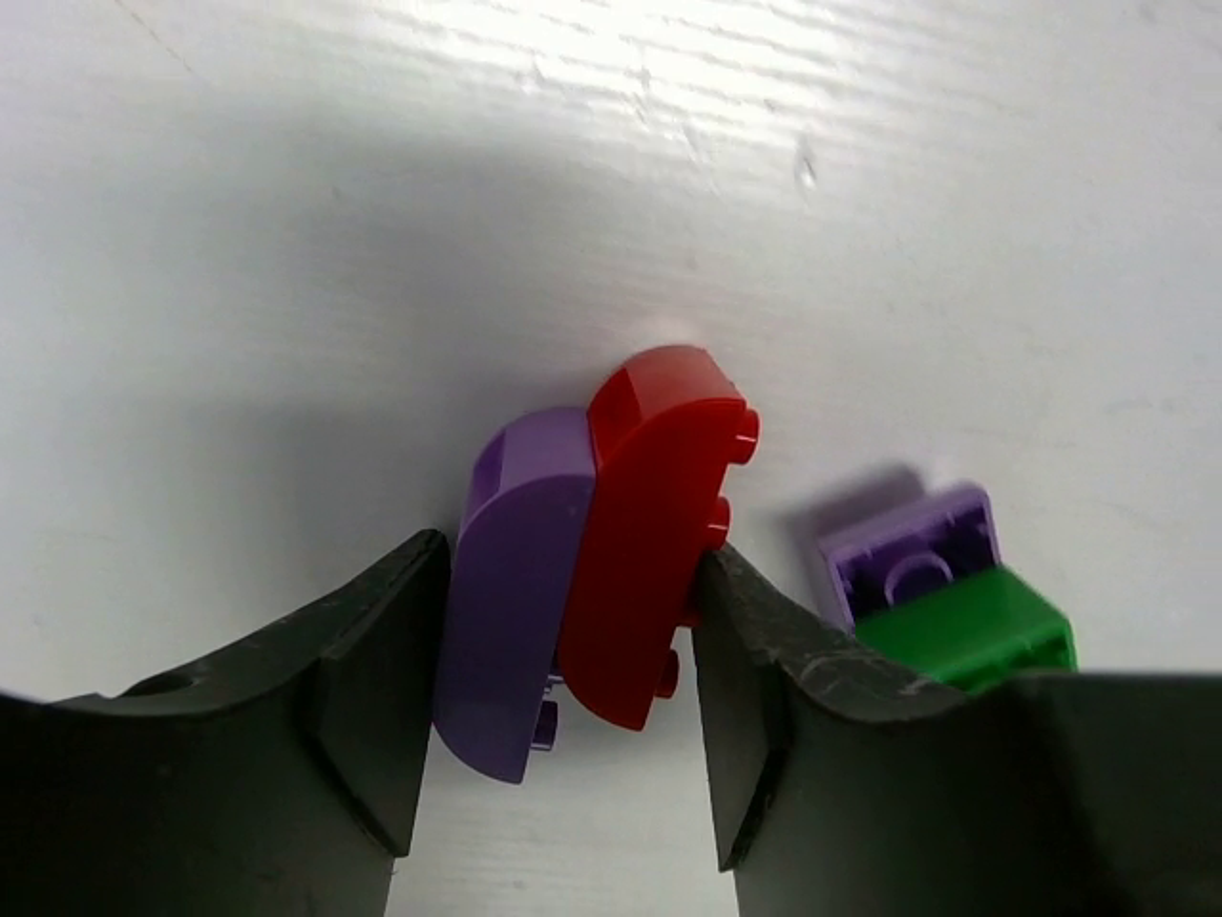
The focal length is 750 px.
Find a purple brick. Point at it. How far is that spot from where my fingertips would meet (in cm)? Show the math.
Where the fingertips would meet: at (569, 550), depth ≈ 14.9 cm
Purple brick: at (531, 478), depth ≈ 11.6 cm
Ahead = object depth − fingertip depth = 11.6 − 14.9 = -3.3 cm
Right of the fingertips ≈ -0.5 cm
Down from the fingertips ≈ -1.5 cm
Total distance = √(ahead² + right² + down²) = √((-3.3)² + (-0.5)² + (-1.5)²) = 3.7 cm
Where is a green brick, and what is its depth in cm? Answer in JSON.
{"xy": [986, 629], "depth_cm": 12.8}
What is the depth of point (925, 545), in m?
0.141
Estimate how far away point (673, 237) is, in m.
0.133
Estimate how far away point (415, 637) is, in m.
0.123
